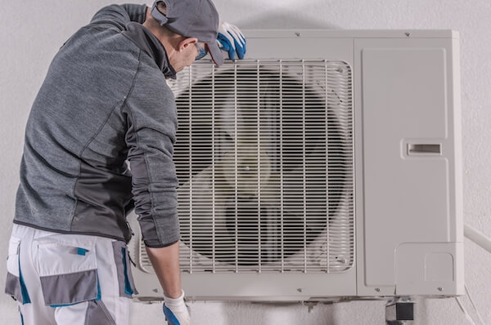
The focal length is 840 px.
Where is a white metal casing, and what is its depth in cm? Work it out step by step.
Pixel: (380, 170)
Opposite edges: (322, 297), (430, 30)
Apparent size = √((430 − 322)² + (297 − 30)²) = 288 px
Actual size ≈ 86.8 cm
Depth = focal length × actual size / apparent size = 840 × 86.8 / 288 = 253.2 cm
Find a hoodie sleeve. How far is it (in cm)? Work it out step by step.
Pixel: (154, 158)
Opposite edges: (147, 74), (159, 246)
Apparent size = √((159 − 147)² + (246 − 74)²) = 172 px
Actual size ≈ 45.4 cm
Depth = focal length × actual size / apparent size = 840 × 45.4 / 172 = 221.7 cm
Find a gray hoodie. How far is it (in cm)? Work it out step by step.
Pixel: (104, 135)
Opposite edges: (91, 233), (119, 6)
Apparent size = √((119 − 91)² + (233 − 6)²) = 229 px
Actual size ≈ 60.5 cm
Depth = focal length × actual size / apparent size = 840 × 60.5 / 229 = 221.9 cm
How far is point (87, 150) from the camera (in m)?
2.219
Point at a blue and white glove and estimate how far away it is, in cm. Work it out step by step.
Pixel: (231, 40)
Opposite edges: (220, 21), (241, 58)
Apparent size = √((241 − 220)² + (58 − 21)²) = 43 px
Actual size ≈ 12.7 cm
Depth = focal length × actual size / apparent size = 840 × 12.7 / 43 = 248.1 cm
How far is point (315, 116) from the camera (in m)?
2.541
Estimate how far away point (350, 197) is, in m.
2.539
